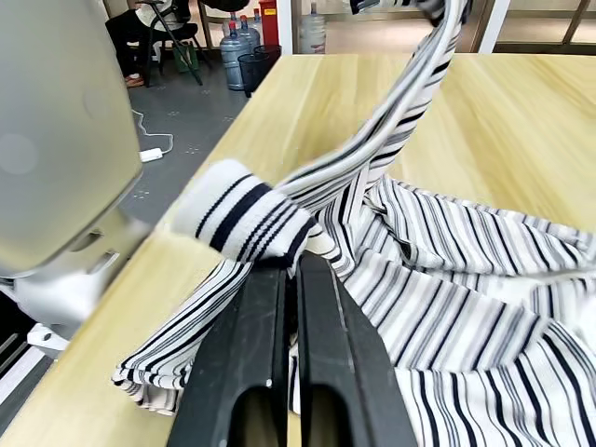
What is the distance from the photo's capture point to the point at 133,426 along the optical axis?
156 millimetres

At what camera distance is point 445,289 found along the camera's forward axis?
193mm

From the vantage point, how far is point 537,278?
0.20 meters

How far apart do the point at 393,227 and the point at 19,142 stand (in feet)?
0.79

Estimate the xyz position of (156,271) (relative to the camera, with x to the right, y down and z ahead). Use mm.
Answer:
(-118, 27, 238)

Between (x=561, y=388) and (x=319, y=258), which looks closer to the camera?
(x=319, y=258)

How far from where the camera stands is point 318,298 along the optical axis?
69mm

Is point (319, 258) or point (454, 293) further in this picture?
point (454, 293)

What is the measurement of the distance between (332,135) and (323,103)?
0.374 ft

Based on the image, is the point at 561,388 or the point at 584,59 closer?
the point at 561,388

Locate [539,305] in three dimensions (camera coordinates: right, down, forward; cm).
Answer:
(16.0, 4.3, 18.5)

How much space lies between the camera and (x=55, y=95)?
14.9 centimetres

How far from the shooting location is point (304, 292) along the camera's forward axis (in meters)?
0.07

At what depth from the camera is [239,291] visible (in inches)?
2.81

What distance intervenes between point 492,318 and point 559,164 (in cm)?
27.5

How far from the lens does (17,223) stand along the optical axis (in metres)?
0.14

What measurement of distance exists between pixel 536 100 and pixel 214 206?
58.7cm

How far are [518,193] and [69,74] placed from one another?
38.3 cm

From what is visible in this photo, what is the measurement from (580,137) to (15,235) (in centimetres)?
58.2

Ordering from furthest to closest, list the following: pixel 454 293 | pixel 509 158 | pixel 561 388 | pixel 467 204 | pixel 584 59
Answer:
pixel 584 59, pixel 509 158, pixel 467 204, pixel 454 293, pixel 561 388

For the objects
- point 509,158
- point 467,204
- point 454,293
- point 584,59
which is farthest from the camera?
point 584,59

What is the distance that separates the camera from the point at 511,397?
146mm

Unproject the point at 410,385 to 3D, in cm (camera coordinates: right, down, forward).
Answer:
(6.3, 8.1, 15.7)
